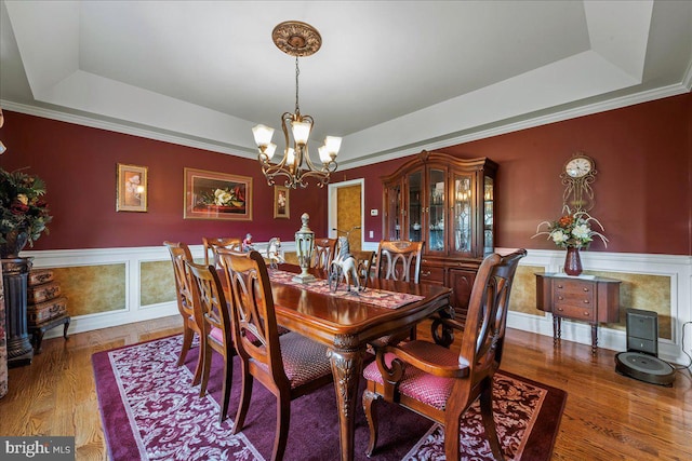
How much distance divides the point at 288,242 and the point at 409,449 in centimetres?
390

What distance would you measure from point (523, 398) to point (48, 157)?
4879 millimetres

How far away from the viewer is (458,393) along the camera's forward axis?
1.09m

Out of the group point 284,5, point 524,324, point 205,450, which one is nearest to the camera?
point 205,450

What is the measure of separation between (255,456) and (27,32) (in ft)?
10.5

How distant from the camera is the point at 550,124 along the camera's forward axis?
9.96 ft

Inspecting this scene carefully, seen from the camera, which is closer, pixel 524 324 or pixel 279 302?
pixel 279 302

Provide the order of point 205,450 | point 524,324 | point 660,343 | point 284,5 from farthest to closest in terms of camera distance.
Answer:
point 524,324 → point 660,343 → point 284,5 → point 205,450

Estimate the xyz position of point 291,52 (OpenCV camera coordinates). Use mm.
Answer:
(-484, -1582, 2475)

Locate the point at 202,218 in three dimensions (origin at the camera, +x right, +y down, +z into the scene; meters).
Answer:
(-2.07, -0.17, 4.02)

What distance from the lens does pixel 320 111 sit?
3.84 meters

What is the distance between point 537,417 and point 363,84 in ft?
10.7

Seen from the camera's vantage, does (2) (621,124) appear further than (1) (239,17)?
Yes

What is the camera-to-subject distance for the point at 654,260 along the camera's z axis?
8.16ft

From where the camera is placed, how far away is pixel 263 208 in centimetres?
468

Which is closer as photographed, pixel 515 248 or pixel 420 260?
pixel 420 260

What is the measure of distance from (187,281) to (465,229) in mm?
2857

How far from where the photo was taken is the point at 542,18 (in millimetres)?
2123

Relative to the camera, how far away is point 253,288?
1299mm

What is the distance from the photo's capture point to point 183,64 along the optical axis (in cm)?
274

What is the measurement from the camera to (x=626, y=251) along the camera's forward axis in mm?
2631

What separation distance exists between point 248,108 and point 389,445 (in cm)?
393

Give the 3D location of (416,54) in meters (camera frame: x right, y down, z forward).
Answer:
(0.65, -1.62, 2.56)
